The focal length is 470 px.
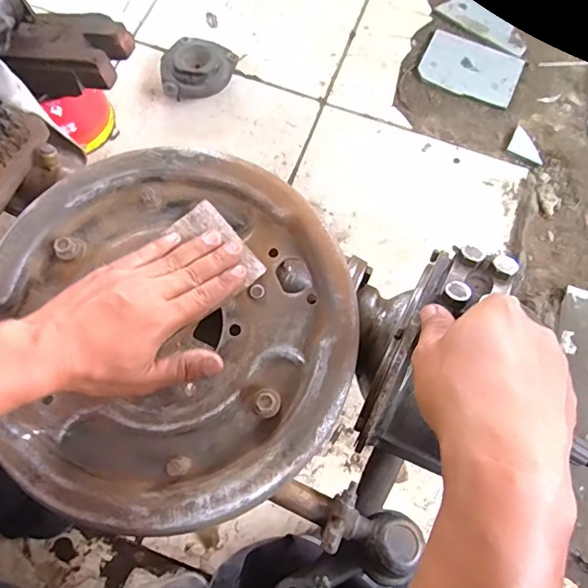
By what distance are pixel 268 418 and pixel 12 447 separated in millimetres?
187

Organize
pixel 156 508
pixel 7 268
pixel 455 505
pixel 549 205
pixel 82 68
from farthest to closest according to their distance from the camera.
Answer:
pixel 549 205 > pixel 82 68 > pixel 7 268 > pixel 156 508 > pixel 455 505

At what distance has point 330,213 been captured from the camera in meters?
0.81

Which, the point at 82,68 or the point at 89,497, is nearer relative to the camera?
the point at 89,497

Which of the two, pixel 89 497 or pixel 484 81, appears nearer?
pixel 89 497

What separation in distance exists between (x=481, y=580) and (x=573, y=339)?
669 millimetres

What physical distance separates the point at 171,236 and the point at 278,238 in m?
0.09

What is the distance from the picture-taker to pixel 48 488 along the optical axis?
33.6 cm

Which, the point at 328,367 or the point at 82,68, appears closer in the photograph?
the point at 328,367

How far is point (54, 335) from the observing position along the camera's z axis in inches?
12.13

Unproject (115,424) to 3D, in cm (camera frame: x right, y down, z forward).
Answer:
(-13.8, 10.0, 36.0)

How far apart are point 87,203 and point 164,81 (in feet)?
1.75

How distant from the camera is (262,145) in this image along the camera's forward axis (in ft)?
2.75

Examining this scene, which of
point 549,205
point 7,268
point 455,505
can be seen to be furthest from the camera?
point 549,205

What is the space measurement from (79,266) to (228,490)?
219 millimetres

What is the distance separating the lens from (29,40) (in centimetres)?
65.0

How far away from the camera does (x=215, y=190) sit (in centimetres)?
40.0

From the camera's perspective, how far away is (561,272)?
779 millimetres

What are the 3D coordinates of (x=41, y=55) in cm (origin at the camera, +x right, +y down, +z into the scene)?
(-34.0, -32.1, 62.9)

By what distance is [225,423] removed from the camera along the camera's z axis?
361 millimetres

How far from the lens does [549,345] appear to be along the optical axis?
239mm

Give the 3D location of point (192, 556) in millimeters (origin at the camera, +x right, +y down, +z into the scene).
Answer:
(-139, 358, 636)

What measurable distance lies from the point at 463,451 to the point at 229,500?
0.651 feet
